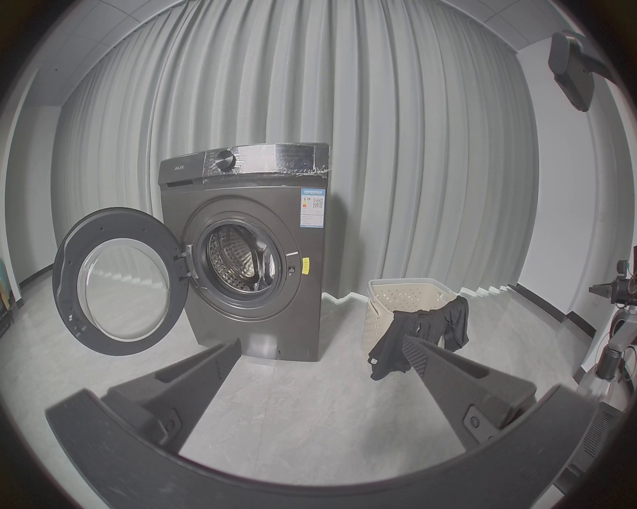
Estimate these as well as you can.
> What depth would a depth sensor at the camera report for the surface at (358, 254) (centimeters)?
117.2 cm
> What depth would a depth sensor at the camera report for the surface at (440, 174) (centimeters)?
92.2 cm
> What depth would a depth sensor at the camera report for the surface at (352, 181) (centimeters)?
93.5 cm
